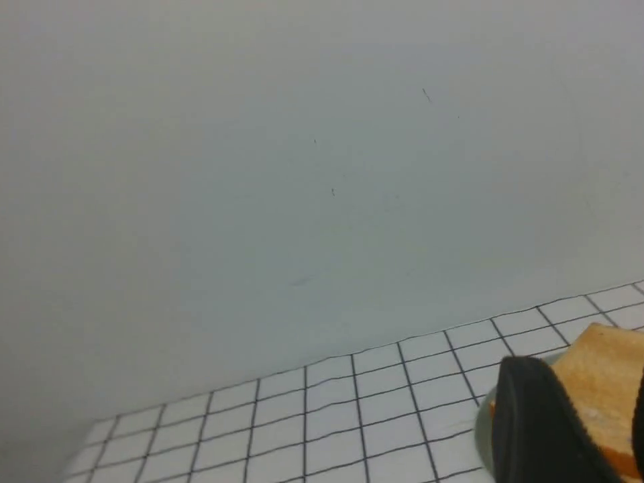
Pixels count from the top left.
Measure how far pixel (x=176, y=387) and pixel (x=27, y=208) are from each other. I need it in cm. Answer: Approximately 21.5 centimeters
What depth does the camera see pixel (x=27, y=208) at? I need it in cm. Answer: Approximately 55.0 centimeters
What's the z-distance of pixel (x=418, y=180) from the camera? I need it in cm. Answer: Approximately 55.5 centimeters
